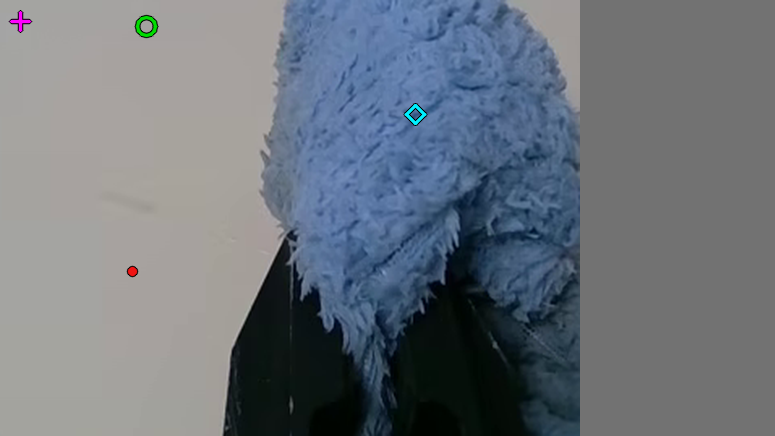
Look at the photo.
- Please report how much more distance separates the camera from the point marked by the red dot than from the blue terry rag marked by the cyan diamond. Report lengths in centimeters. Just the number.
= 8.1
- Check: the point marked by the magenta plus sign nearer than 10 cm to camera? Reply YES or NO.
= NO
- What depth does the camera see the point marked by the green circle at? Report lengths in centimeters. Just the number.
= 21.2
